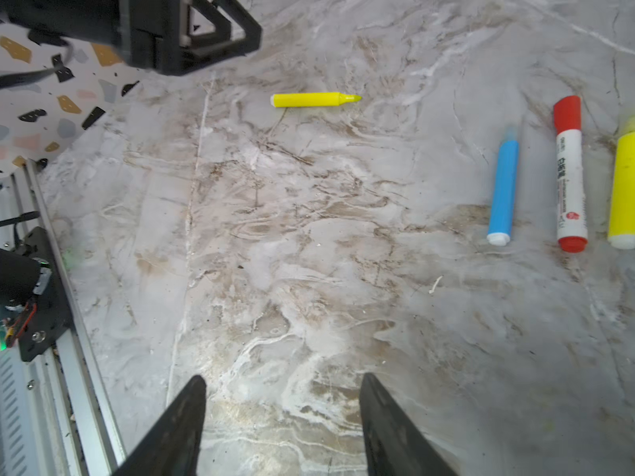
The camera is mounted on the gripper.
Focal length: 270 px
If this photo were converted to a disparity image with closer points shown lighter, which would be darker, the blue pen @ 501,217 or the yellow pen @ 303,100? Format: JSON
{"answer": "the yellow pen"}
If you had to point to where the blue pen @ 501,217 isn't, would you point right or left of centre? Format: JSON
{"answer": "left"}
Tap the blue pen @ 501,217 on its right side, camera view. Does the blue pen @ 501,217 end up closer or farther, relative to the yellow pen @ 303,100? Format: JSON
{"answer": "closer"}
Rebuilding this photo as paper cutout layers, should the blue pen @ 501,217 be placed behind the yellow pen @ 303,100? Format: JSON
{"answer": "no"}
If someone viewed this photo upside down, would the blue pen @ 501,217 look higher than the yellow pen @ 303,100 to them? Format: JSON
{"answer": "yes"}
